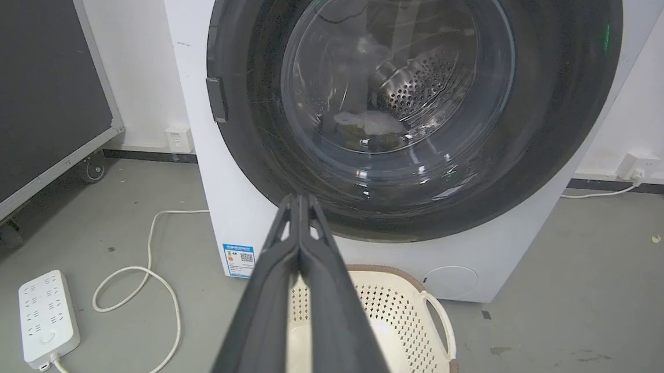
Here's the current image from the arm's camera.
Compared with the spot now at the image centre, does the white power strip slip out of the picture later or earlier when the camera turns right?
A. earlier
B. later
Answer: A.
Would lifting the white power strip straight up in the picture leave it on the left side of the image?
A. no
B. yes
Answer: B.
